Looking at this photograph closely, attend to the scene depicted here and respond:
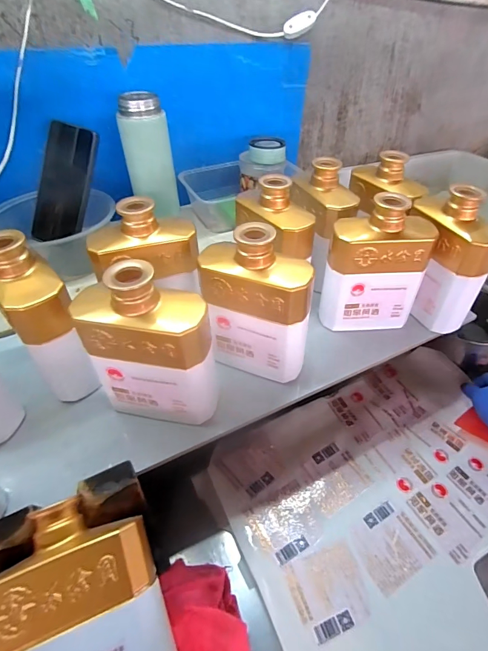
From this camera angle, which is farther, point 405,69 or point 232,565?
point 405,69

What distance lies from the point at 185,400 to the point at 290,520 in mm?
195

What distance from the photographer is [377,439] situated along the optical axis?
48.4 centimetres

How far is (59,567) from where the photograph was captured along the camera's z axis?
26.5 cm

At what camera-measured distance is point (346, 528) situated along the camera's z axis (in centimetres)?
41.4

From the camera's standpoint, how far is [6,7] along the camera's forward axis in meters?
0.419

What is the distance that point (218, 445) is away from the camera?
48.6 cm

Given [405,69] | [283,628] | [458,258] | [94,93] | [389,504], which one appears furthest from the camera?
[405,69]

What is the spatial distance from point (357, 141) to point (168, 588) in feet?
2.750

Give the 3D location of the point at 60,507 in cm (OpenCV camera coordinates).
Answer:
(-13.9, 13.8, 29.2)

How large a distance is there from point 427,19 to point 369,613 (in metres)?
0.938

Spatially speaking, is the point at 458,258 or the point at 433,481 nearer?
the point at 458,258

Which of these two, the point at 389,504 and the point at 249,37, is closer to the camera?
the point at 389,504

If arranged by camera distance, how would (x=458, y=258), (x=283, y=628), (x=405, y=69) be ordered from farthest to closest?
1. (x=405, y=69)
2. (x=458, y=258)
3. (x=283, y=628)

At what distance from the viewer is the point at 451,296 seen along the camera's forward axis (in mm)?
419

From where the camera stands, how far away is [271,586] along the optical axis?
0.376 metres

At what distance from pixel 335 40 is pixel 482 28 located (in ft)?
1.242

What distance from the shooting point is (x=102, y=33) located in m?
0.473

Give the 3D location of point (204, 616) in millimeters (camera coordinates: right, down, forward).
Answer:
(-33, 246, 325)

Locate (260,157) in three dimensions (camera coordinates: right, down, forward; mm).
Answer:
(28, -288, 613)

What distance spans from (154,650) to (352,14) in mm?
848

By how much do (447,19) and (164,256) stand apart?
769mm

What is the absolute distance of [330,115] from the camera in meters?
0.705
